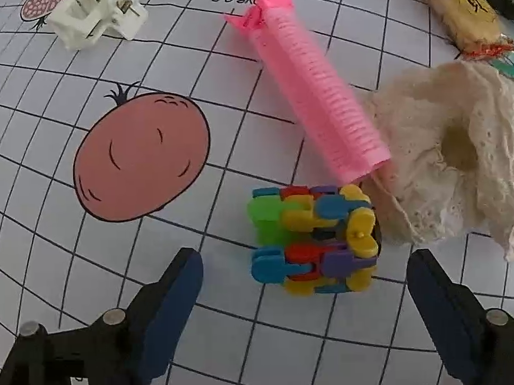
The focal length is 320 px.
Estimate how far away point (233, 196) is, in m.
0.133
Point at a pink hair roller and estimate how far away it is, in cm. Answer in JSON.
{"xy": [312, 83], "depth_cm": 12.2}
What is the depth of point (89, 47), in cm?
15.1
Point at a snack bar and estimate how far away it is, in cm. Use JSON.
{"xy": [457, 8], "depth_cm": 15.6}
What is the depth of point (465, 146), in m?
0.125
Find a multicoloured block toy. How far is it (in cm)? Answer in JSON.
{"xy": [315, 238], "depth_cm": 10.1}
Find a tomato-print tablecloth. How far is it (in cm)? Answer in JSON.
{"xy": [45, 134], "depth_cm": 13.1}
